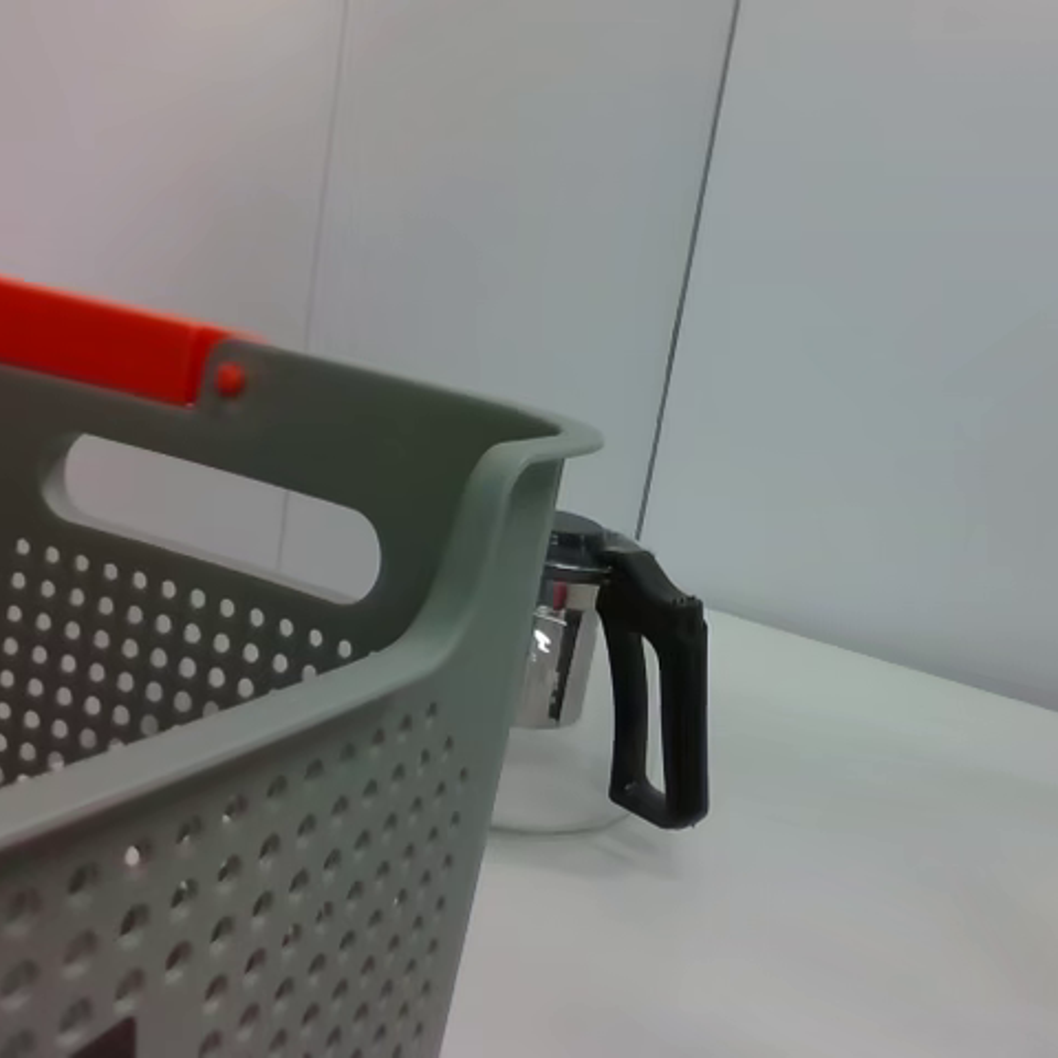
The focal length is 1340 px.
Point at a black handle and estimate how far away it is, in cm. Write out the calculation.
Position in the image: (642, 607)
Opposite edges: (651, 553), (655, 824)
Size in pixels = √((655 − 651)² + (824 − 553)²) = 271 px
Actual size ≈ 10.6 cm
Depth = focal length × actual size / size in pixels = 1340 × 10.6 / 271 = 52.4 cm
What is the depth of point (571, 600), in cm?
52.4
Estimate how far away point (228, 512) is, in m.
0.599
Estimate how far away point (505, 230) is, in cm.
79.1
